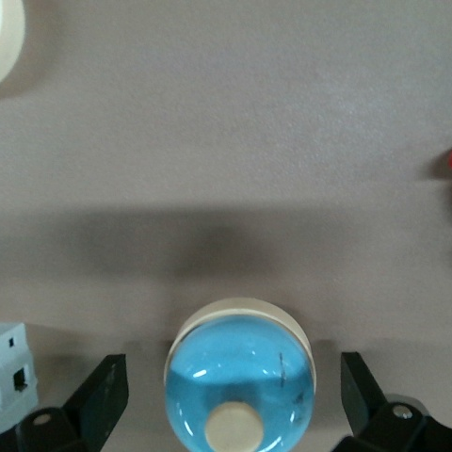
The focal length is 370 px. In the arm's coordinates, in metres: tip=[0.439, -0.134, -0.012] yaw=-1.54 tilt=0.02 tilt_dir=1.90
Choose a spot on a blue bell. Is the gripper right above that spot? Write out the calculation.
Blue bell: pixel (238, 381)
Where the gripper would land: (233, 360)
Error right in the picture ≈ 0.005 m
Error up in the picture ≈ 0.010 m (measured in the arm's xy plane; from this camera angle, the point appears below the landing spot)
Picture right, in the arm's axes = (cos(yaw), sin(yaw)) = (cos(-1.54), sin(-1.54)) = (0.031, -1.000)
Picture up, in the arm's axes = (-sin(yaw), cos(yaw)) = (1.000, 0.031)
Move = error right × picture right + error up × picture up = 0.005 × (0.031, -1.000) + 0.010 × (1.000, 0.031) = (0.010, -0.005) m
Goal = tip + move = (0.439, -0.134) + (0.010, -0.005) = (0.449, -0.139) m
Distance to move = √(0.010² + (-0.005)²) = 0.011 m
Lined up (within 0.02 m)? 0.011 < 0.02, so yes
